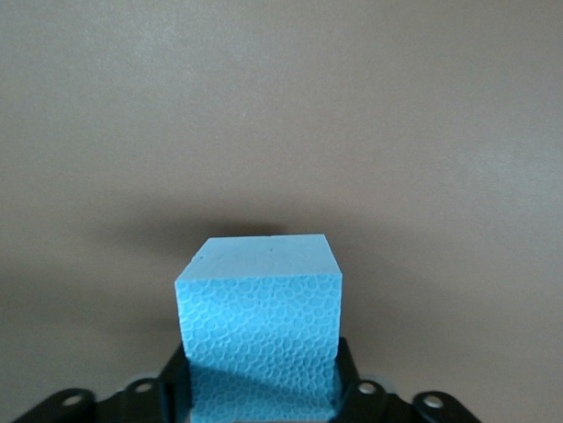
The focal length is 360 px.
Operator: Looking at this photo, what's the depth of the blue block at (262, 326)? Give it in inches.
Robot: ~5.0in
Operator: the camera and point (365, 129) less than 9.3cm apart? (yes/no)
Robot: no
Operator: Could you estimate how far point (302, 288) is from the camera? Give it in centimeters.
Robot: ~12.4cm
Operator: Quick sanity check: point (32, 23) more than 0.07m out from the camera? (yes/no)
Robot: yes
